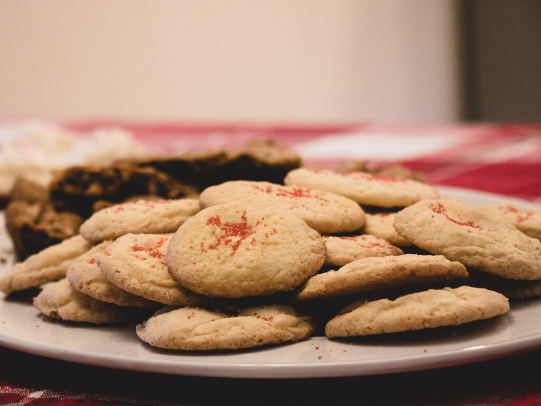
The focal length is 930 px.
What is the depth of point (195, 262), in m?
0.372
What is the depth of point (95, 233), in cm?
43.1
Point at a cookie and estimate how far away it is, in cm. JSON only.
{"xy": [418, 312], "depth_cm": 34.7}
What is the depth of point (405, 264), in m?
0.356
